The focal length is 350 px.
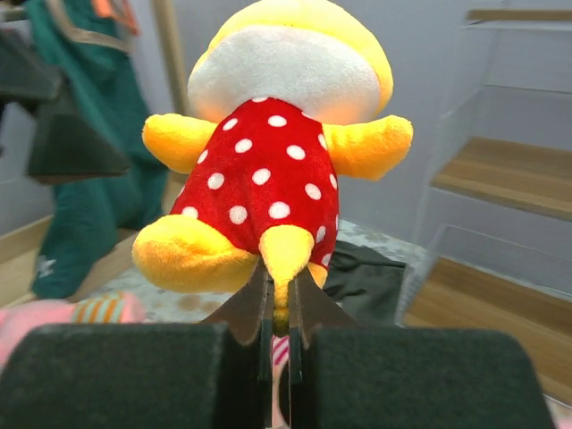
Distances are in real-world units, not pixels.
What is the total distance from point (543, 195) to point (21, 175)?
866 mm

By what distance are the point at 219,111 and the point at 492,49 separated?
19.62 inches

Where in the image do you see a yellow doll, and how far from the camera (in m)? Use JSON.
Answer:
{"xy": [268, 170], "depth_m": 0.142}

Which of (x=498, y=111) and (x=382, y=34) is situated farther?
(x=382, y=34)

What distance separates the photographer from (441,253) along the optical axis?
67.8 cm

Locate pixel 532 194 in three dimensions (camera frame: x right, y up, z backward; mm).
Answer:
(259, 25, -365)

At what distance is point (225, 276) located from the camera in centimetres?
13.8

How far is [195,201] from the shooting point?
5.85 inches

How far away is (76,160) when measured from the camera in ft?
0.856

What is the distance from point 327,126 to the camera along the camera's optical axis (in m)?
0.172

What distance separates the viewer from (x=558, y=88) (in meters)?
0.458

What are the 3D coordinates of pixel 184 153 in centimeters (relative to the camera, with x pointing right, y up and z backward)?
(-5.2, 3.3, -17.9)

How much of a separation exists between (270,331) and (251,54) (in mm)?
141

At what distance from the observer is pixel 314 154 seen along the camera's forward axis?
153mm

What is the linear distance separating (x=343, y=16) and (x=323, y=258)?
12.1 centimetres

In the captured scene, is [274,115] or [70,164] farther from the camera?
[70,164]

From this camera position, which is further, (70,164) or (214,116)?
(70,164)

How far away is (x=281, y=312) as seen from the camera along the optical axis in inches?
3.91
